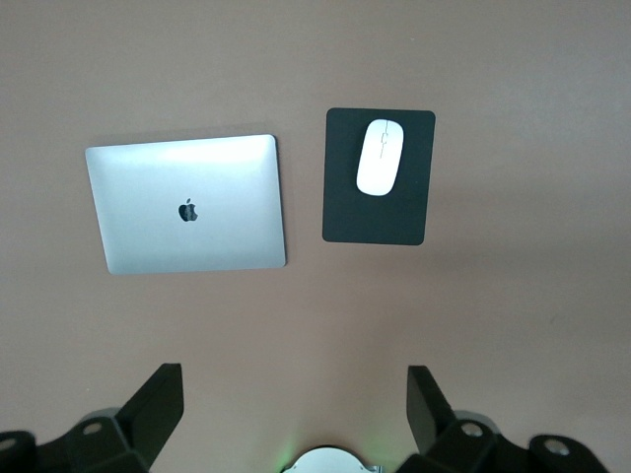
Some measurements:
Which direction should the silver laptop be nudged, right or left, to bring it sideways toward the mouse in the picture?

right

Set down on a tray, which would leave more free space on it, the mouse or the silver laptop?

the mouse

In image pixels, stepping by dx = x of the mouse minus x of the silver laptop moves you which way, left or right?

right

